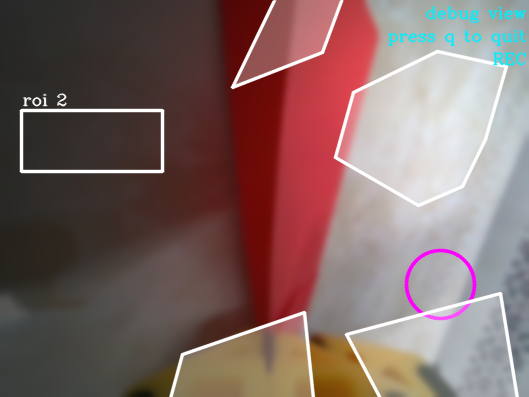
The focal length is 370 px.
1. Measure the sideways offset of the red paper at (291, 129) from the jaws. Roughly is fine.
Right 8 millimetres
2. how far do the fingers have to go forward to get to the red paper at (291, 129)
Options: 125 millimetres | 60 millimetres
60 millimetres
